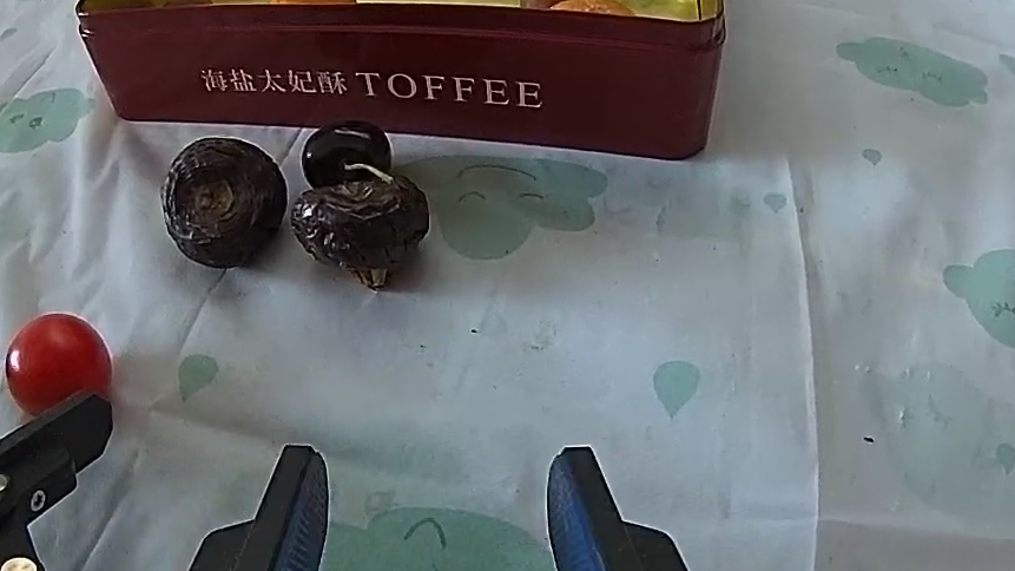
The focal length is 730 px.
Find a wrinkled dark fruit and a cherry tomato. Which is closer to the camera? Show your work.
Wrinkled dark fruit: pixel (226, 197), depth ≈ 20.6 cm
Cherry tomato: pixel (57, 356), depth ≈ 17.3 cm
Comparison: 17.3 < 20.6
Closer: cherry tomato
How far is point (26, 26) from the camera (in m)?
0.350
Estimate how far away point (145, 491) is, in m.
0.171
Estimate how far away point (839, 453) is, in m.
0.157
